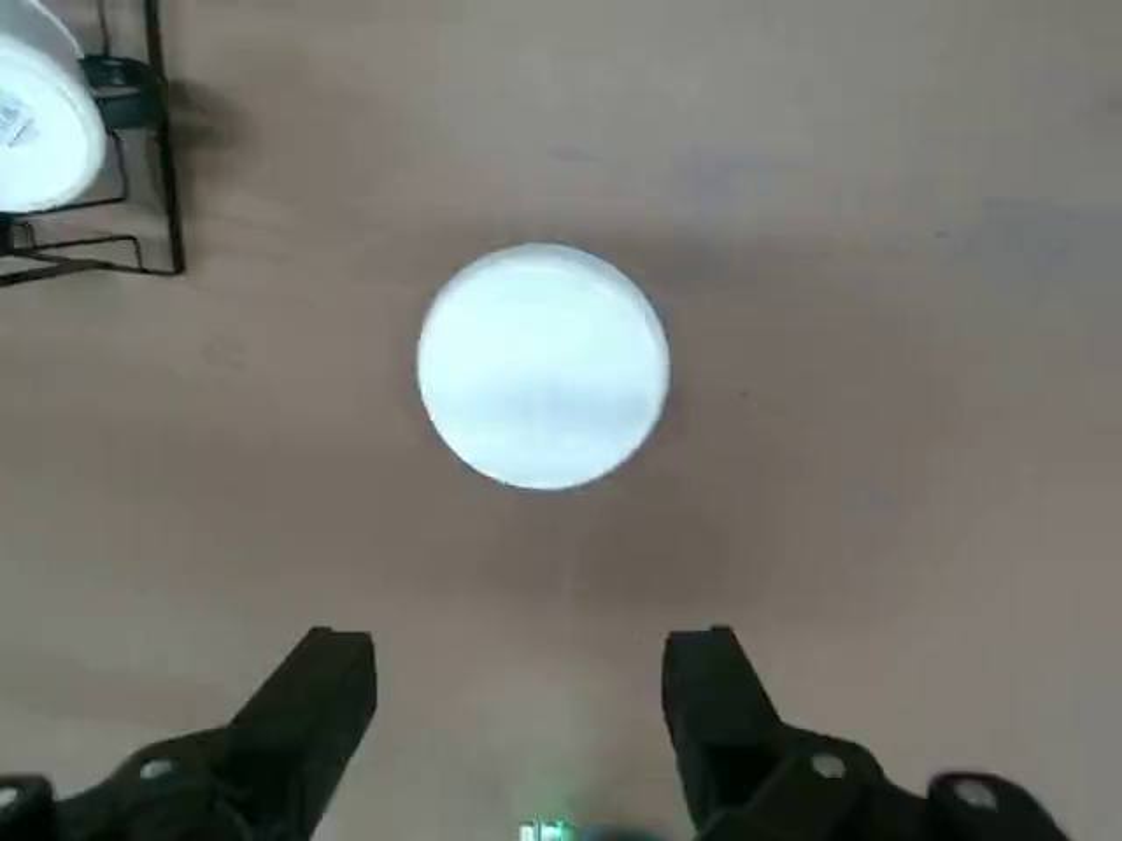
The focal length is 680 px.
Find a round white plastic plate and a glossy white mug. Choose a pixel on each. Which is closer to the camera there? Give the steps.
Round white plastic plate: pixel (542, 367), depth: about 46.8 cm
Glossy white mug: pixel (44, 130), depth: about 33.2 cm
Compare the depths: 33.2 < 46.8
Closer: glossy white mug
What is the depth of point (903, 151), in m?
0.43
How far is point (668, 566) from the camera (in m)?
0.56
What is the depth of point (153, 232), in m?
0.47
